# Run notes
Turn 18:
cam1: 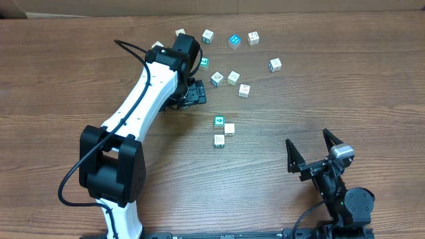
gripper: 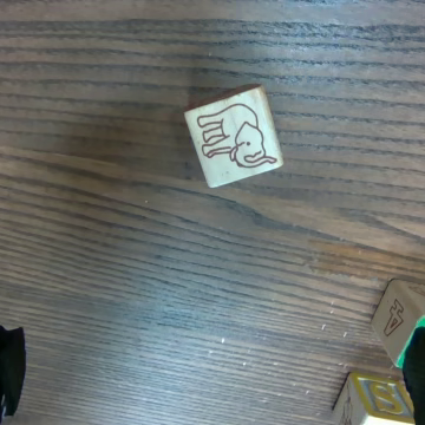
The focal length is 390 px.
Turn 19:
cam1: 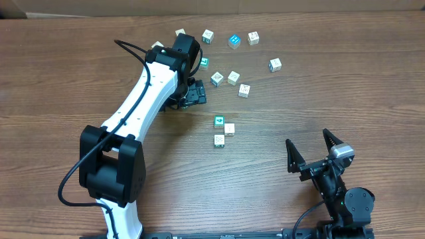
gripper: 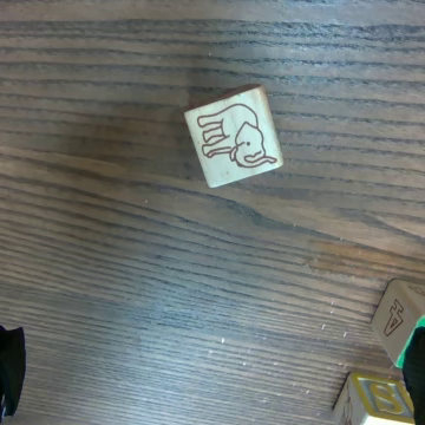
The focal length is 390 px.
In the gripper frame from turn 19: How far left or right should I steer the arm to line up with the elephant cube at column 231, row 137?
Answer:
right: 1.2cm
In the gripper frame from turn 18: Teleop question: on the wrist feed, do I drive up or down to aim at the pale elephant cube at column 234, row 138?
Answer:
up
